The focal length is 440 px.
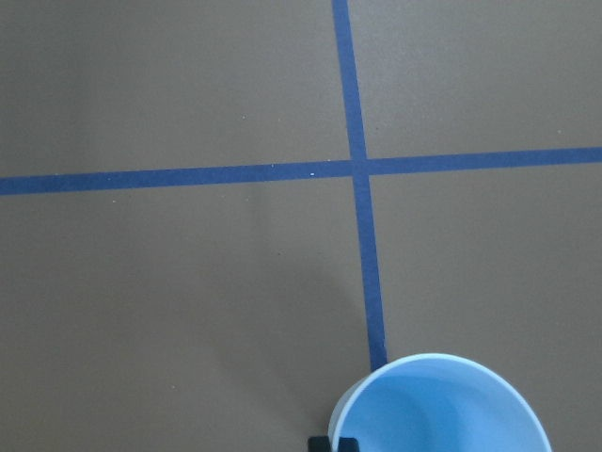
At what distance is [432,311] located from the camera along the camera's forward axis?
255 mm

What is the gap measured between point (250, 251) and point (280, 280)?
0.02 m

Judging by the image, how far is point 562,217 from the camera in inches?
10.61

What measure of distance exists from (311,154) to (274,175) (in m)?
0.03

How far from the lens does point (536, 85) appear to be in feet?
0.92

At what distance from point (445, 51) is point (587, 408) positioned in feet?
0.76

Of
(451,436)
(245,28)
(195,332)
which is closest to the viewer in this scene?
(451,436)

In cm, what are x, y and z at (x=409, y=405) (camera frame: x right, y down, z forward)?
(5.7, 9.4, 23.1)

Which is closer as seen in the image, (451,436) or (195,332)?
(451,436)

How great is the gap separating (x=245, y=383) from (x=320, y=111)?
0.538 ft

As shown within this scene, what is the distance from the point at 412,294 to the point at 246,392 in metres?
0.11

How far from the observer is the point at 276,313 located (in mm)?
247

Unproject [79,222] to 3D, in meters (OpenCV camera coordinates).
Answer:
(-0.124, -0.003, 0.244)

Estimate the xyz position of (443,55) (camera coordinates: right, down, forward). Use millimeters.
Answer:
(90, -110, 277)

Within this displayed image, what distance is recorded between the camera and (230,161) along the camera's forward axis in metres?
0.26

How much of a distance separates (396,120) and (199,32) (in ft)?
0.43

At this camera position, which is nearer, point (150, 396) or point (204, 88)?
point (150, 396)

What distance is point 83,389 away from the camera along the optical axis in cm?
23.3

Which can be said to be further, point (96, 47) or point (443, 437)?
point (96, 47)

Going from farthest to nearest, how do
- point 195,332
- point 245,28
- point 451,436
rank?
1. point 245,28
2. point 195,332
3. point 451,436

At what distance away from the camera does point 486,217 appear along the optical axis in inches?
10.44

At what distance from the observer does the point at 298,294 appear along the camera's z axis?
0.819 feet

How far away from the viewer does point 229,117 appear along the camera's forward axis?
10.21 inches
